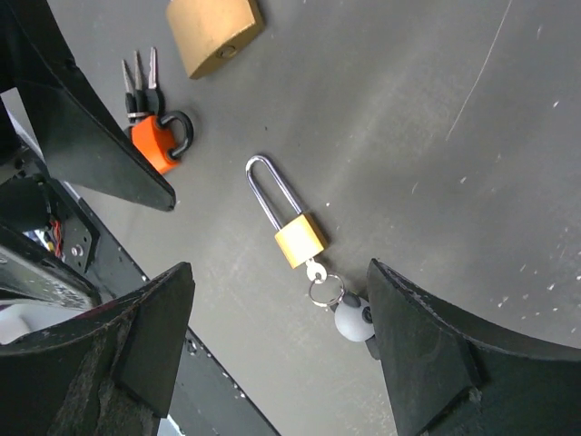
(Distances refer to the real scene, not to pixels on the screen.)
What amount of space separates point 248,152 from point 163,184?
0.08m

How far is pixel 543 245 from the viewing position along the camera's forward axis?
16.5 cm

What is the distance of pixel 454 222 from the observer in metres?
0.18

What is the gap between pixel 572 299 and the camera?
163 mm

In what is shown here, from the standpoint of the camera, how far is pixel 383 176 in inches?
7.87

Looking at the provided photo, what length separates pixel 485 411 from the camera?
0.06 metres

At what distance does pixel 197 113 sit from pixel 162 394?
0.21 m

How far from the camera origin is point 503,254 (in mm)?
175

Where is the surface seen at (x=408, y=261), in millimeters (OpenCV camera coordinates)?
(68, 23, 203)

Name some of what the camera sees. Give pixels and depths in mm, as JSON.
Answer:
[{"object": "large brass padlock", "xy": [213, 32], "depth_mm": 221}, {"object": "thin silver key", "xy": [137, 71], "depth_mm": 293}]

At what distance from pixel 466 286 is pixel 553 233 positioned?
48mm

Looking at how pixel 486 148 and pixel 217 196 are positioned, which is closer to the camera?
pixel 486 148

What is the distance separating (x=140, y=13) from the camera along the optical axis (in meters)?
0.28

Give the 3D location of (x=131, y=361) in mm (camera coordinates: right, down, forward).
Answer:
(-40, 35, 88)

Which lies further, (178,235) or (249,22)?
(178,235)

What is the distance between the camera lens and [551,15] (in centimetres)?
14.5

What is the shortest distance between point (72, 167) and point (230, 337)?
18.5cm

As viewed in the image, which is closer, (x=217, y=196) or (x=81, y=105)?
(x=81, y=105)
